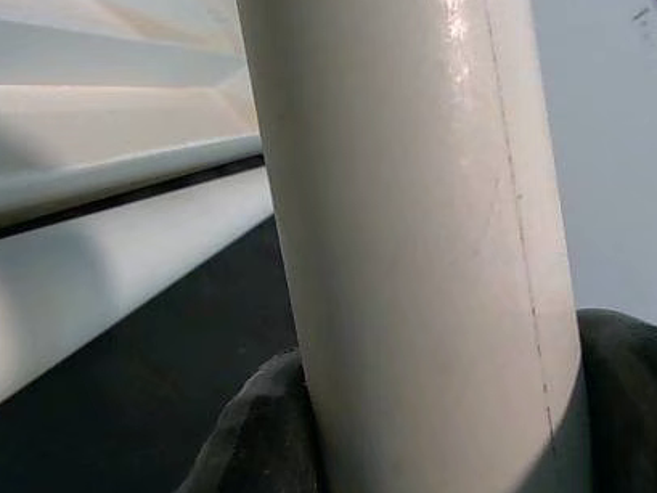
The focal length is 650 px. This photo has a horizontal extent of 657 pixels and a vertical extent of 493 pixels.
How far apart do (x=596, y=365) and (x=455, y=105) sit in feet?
0.115

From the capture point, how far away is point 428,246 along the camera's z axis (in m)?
0.068

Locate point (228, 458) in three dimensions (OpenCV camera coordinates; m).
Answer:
(-0.010, 0.022, 0.067)

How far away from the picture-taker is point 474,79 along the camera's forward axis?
69 millimetres

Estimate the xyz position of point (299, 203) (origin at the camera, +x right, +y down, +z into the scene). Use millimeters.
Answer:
(-3, -5, 75)

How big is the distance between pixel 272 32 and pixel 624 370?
0.177ft

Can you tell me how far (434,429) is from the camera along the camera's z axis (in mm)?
68

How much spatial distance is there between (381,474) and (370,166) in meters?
0.034

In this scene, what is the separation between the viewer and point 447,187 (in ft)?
0.222

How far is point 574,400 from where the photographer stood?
7.2cm

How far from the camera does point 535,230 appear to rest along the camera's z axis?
7.2cm

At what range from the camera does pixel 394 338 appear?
0.227 feet

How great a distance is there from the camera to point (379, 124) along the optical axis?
0.068m

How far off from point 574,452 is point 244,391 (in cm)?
4.0

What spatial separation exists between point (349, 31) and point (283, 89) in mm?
10

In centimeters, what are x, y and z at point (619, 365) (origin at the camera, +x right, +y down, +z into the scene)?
(3.3, 1.3, 7.1)

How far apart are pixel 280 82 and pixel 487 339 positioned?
0.119ft

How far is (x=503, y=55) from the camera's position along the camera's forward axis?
71 millimetres
